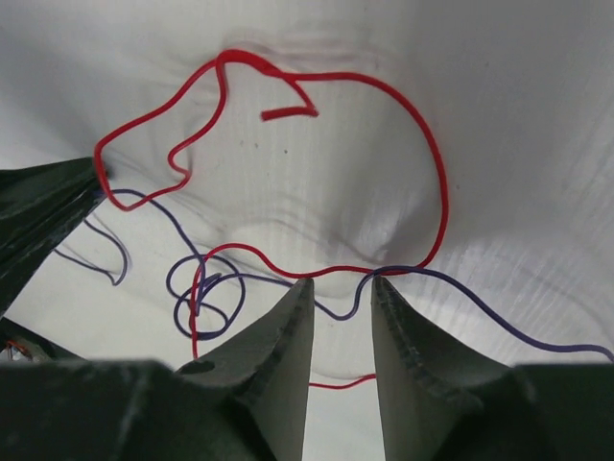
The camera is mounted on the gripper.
[request] Distance of the point at (0, 75) from the lens?
[reply] About 17.7 centimetres
[request] does the point at (423, 181) sit further than 20 centimetres away from the lens
[reply] No
[request] Tell me the distance between the camera and the point at (431, 237).
[reply] About 12.8 centimetres
[request] Determine whether the point at (585, 46) is located at a distance greater than 5 centimetres from the camera.
[reply] Yes
[request] At what distance from the camera does the point at (296, 395) appear?
[reply] About 9.4 centimetres
[request] how far is it the point at (432, 184) to the point at (423, 181)
[reply] About 0.3 centimetres
